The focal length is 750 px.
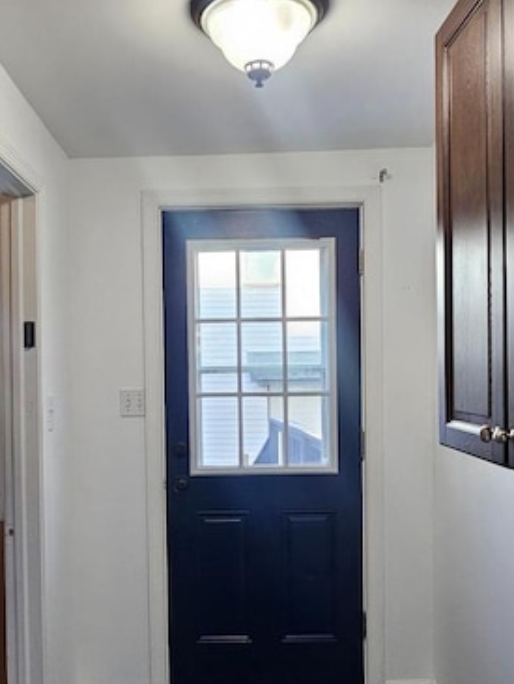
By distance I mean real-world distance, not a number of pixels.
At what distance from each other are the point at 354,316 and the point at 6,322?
1.34 metres

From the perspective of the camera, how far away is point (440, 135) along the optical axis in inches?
62.1

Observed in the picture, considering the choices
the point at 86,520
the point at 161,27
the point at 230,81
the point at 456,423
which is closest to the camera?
the point at 456,423

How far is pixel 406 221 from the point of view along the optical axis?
2969 mm

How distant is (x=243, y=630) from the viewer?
2.97 m

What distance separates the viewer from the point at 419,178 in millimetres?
2968

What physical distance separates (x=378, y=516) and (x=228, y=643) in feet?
2.60

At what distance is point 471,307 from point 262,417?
5.52ft

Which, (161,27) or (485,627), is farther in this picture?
(485,627)

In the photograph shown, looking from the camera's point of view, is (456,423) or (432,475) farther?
(432,475)

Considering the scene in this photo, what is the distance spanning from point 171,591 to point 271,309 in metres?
1.21

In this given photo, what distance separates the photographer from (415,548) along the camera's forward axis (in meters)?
2.98

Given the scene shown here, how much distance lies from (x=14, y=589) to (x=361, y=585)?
4.54 ft

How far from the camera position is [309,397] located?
3.00m

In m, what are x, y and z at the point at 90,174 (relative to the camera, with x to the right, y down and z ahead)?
(-0.66, -0.65, 2.93)

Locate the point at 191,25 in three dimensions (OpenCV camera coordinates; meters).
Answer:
(-0.16, -0.75, 1.81)

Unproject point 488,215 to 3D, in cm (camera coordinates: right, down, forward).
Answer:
(39, -21, 131)

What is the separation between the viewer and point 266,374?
2.99 m

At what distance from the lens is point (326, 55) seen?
205cm

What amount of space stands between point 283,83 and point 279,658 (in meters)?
2.16

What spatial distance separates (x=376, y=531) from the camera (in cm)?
296

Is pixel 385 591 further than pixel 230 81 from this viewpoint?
Yes

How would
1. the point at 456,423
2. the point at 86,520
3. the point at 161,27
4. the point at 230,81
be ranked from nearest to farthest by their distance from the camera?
the point at 456,423 < the point at 161,27 < the point at 230,81 < the point at 86,520
